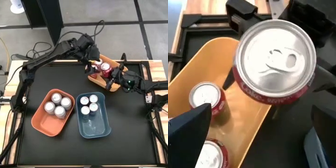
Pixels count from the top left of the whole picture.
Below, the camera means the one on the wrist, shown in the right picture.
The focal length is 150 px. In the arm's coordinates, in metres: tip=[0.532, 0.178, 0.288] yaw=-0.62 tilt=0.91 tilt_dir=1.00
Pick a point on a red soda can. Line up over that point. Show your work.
Red soda can: at (275, 55)
Going straight down, the gripper lands at: (261, 157)
Gap right in the picture ≈ 0.012 m
Gap up in the picture ≈ 0.042 m
Picture right, in the arm's axes = (cos(yaw), sin(yaw)) = (cos(-0.62), sin(-0.62)) = (0.814, -0.581)
Picture up, in the arm's axes = (-sin(yaw), cos(yaw)) = (0.581, 0.814)
Move = gap right × picture right + gap up × picture up = 0.012 × (0.814, -0.581) + 0.042 × (0.581, 0.814) = (0.034, 0.027) m
Target = tip + move = (0.532, 0.178) + (0.034, 0.027) = (0.566, 0.205) m
Distance to move = √(0.034² + 0.027²) = 0.043 m
Lined up before the move (within 0.02 m)? 0.043 ≥ 0.02, so no
